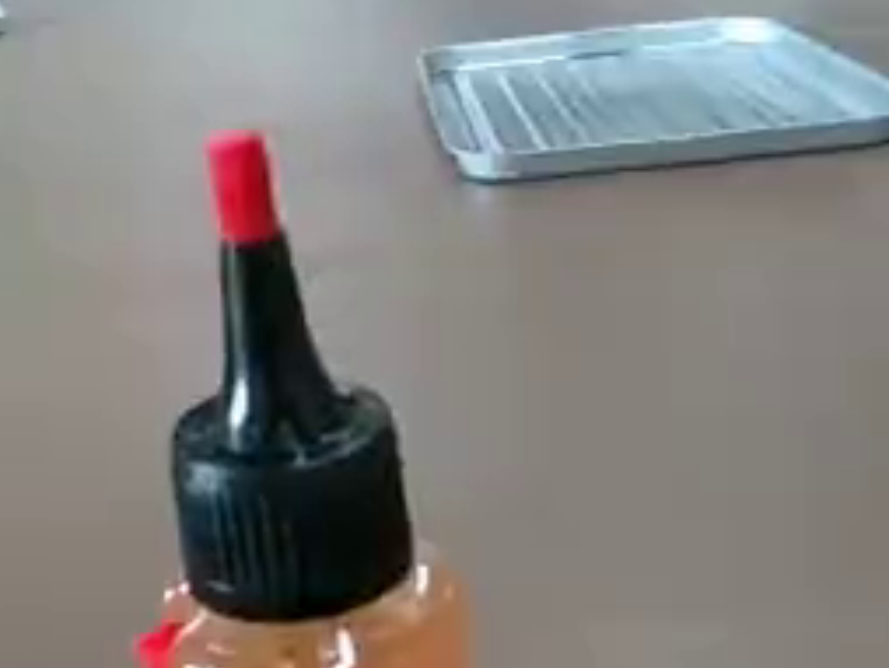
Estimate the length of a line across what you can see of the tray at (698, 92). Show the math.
Real size ≈ 20.1 cm
Edges: (433, 116), (879, 73)
Size in the image = √((879 − 433)² + (116 − 73)²) = 448 px
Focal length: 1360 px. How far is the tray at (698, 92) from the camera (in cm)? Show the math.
Distance = focal length × real size / size in the image = 1360 × 20.1 / 448 = 61.0 cm
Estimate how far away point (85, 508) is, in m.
0.342
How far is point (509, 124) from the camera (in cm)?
64.1
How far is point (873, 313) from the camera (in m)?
0.398
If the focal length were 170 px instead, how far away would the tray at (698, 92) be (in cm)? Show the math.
Distance = focal length × real size / size in the image = 170 × 20.1 / 448 = 7.6 cm
